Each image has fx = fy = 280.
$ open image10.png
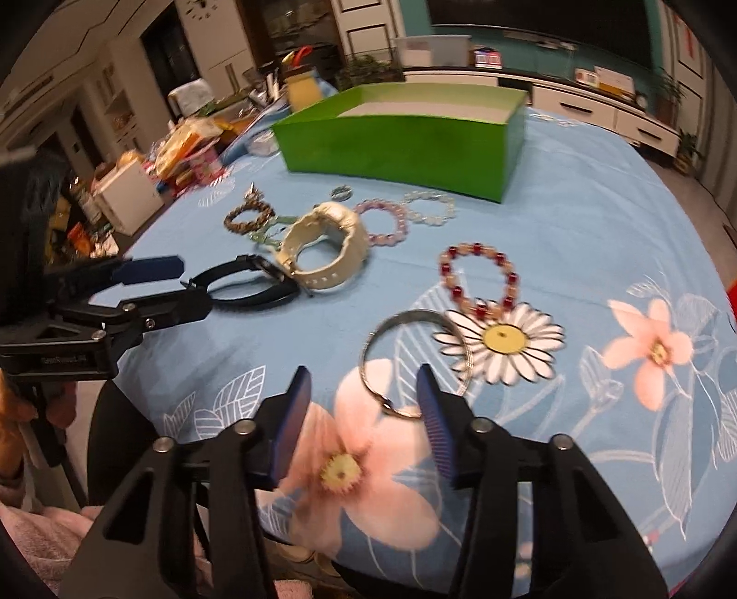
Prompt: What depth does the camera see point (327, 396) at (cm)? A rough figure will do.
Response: 14 centimeters

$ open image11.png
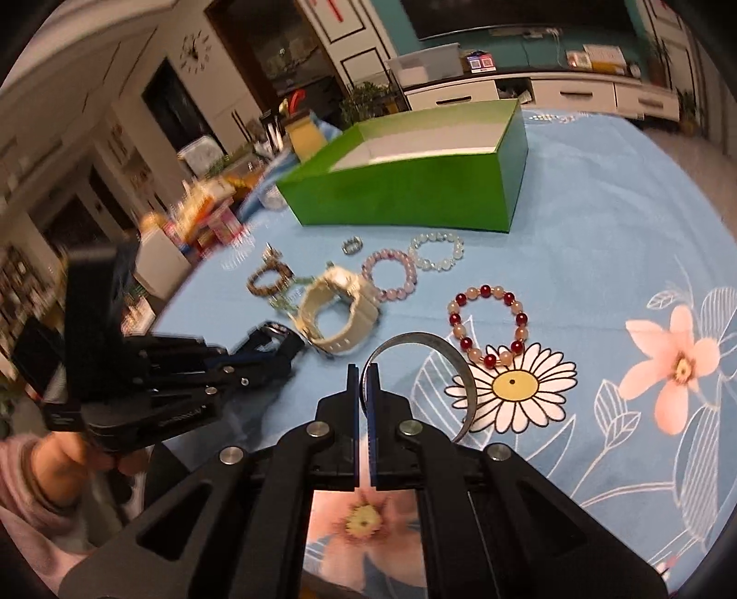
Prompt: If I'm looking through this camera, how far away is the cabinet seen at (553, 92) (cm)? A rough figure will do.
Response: 108 centimeters

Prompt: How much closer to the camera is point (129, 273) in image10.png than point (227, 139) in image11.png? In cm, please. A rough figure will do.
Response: 239 centimeters

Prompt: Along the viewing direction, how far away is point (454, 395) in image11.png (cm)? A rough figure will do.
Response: 15 centimeters

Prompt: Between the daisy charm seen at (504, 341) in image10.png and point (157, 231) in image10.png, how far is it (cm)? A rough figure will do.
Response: 47 centimeters

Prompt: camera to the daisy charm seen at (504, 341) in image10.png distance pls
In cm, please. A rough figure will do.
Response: 14 centimeters

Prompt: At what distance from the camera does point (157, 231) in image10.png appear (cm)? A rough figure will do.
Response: 35 centimeters

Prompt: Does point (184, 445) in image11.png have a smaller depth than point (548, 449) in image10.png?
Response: no

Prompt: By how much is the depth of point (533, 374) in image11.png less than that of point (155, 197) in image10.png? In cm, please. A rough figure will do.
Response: 28 centimeters

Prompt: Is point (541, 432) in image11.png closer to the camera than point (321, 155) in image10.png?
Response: yes

